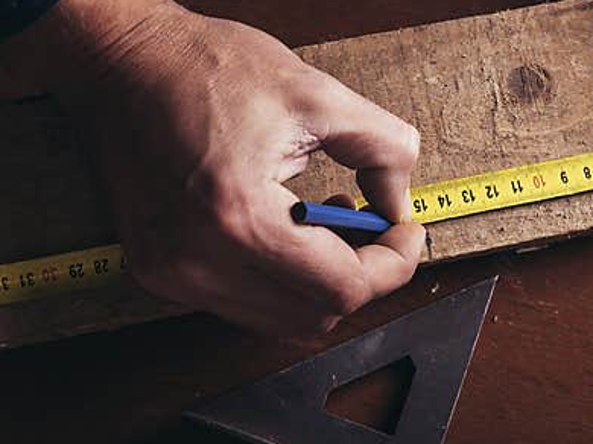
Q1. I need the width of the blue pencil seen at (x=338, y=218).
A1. 0.8 centimetres

